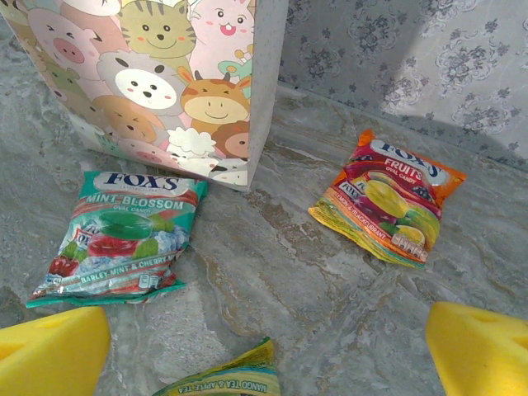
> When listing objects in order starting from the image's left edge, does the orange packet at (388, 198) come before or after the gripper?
After.
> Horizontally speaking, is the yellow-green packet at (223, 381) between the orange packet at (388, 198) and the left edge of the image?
Yes.
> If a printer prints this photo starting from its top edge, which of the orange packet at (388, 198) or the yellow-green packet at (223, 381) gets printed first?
The orange packet.
